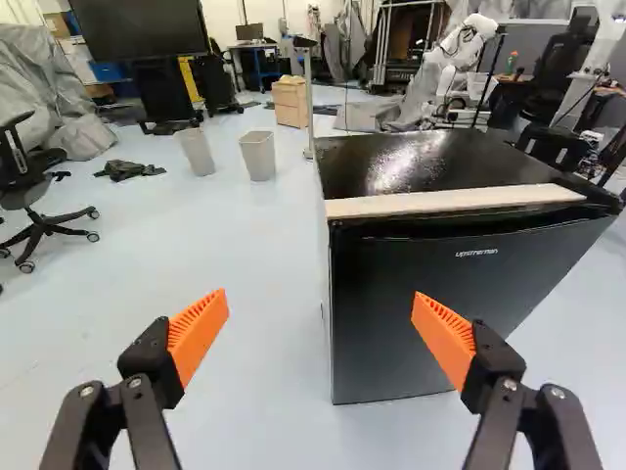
distance camera the wooden cabinet at pixel [290, 102]
A rough figure will do. Reply in plain English. -> It's roughly 11 ft from the lens.
If I'm looking through this camera, how far away is pixel [296, 268]? A rough figure will do. Reply in plain English. -> That's 5 ft.
Quick check: how far is the fridge at pixel [450, 294] from the wooden cabinet at pixel [290, 102]? A rough figure will do. Reply in plain English. -> It comes to 12 ft.
So which is further, pixel [498, 277] or pixel [198, 104]? Reply in plain English. -> Pixel [198, 104] is further away.
Give me the range from the camera to pixel [70, 144]. A rough figure will do. Reply in plain English. -> Its depth is about 9 ft.
